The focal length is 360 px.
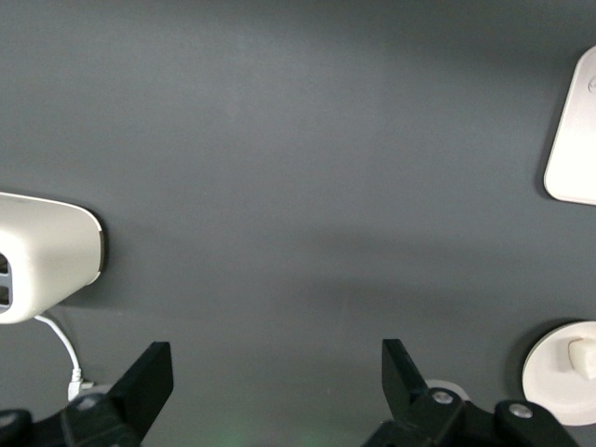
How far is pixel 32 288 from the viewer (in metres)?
0.44

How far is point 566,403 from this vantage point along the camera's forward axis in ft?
2.07

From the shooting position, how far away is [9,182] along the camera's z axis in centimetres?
56.8

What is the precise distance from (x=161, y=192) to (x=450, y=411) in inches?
21.54

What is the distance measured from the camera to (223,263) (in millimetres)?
593

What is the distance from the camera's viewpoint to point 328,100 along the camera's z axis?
0.53 m

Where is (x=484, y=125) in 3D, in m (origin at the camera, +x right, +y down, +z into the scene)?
(0.274, -0.152, 0.534)

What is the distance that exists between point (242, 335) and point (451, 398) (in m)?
0.56

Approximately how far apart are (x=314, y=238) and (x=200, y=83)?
29.0 centimetres

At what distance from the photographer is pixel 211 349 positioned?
631 millimetres

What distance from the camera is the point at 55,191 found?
570 mm

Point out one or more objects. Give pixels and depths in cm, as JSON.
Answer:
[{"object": "plate", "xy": [548, 373], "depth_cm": 61.9}, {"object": "tray", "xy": [574, 140], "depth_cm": 53.3}, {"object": "bun", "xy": [581, 354], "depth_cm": 60.3}]

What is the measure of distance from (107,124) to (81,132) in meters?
0.04

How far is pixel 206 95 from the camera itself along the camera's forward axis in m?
0.53

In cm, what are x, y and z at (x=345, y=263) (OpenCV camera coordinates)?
(7.2, 5.8, 58.9)

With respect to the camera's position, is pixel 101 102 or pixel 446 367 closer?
pixel 101 102

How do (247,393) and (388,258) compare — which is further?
(247,393)

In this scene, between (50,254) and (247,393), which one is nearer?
(50,254)
